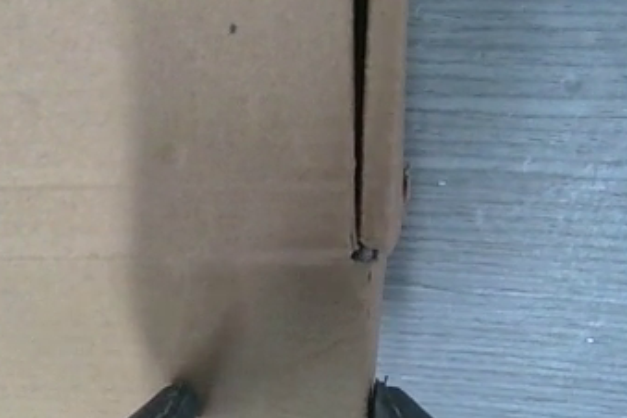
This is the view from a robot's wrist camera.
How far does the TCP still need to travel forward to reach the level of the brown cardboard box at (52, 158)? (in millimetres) 29 mm
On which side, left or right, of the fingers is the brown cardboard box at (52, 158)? left
